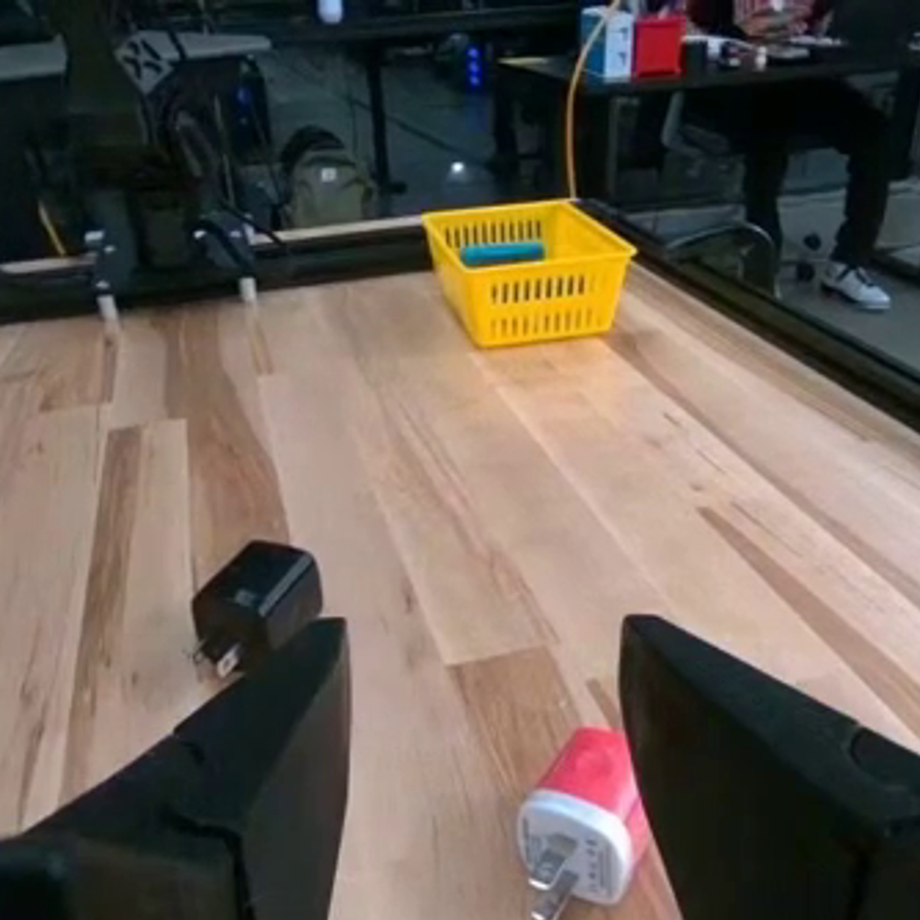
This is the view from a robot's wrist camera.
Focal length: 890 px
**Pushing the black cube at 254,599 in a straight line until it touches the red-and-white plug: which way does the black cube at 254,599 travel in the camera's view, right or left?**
right

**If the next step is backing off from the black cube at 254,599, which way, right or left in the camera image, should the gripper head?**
right

